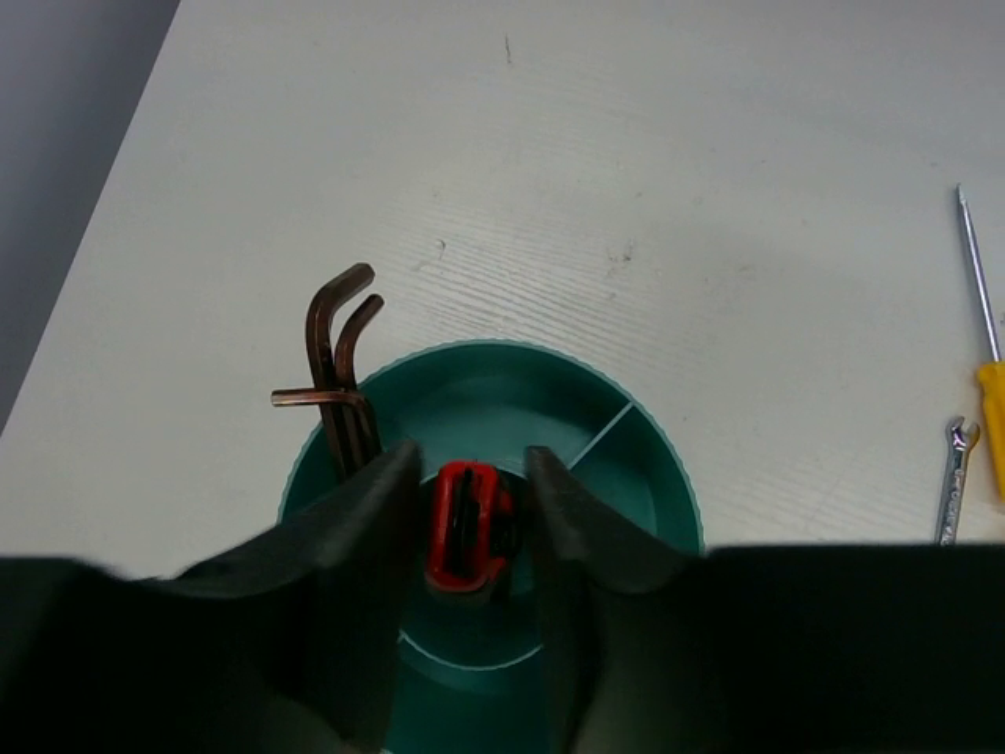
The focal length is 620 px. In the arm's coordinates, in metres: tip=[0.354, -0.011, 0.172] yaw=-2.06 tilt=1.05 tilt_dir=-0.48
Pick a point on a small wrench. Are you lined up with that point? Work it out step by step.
Small wrench: at (953, 472)
Going straight down, the gripper lands at: (492, 474)
Offset right in the image ≈ 0.221 m
Offset up in the image ≈ 0.001 m
Image right, in the arm's axes = (cos(yaw), sin(yaw)) = (cos(-2.06), sin(-2.06)) = (-0.470, -0.883)
Image up, in the arm's axes = (-sin(yaw), cos(yaw)) = (0.883, -0.470)
Move = offset right × image right + offset up × image up = 0.221 × (-0.470, -0.883) + 0.001 × (0.883, -0.470) = (-0.103, -0.196) m
Goal = tip + move = (0.354, -0.011) + (-0.103, -0.196) = (0.251, -0.207) m
Length of the move = √((-0.103)² + (-0.196)²) = 0.221 m
Lined up (within 0.02 m)? 0.221 ≥ 0.02, so no
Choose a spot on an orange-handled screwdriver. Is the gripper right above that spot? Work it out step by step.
Orange-handled screwdriver: at (990, 412)
Going straight down, the gripper lands at: (492, 474)
Offset right in the image ≈ 0.235 m
Offset up in the image ≈ 0.028 m
Image right, in the arm's axes = (cos(yaw), sin(yaw)) = (cos(-2.06), sin(-2.06)) = (-0.470, -0.883)
Image up, in the arm's axes = (-sin(yaw), cos(yaw)) = (0.883, -0.470)
Move = offset right × image right + offset up × image up = 0.235 × (-0.470, -0.883) + 0.028 × (0.883, -0.470) = (-0.086, -0.221) m
Goal = tip + move = (0.354, -0.011) + (-0.086, -0.221) = (0.268, -0.232) m
Length of the move = √((-0.086)² + (-0.221)²) = 0.237 m
Lined up (within 0.02 m)? 0.237 ≥ 0.02, so no
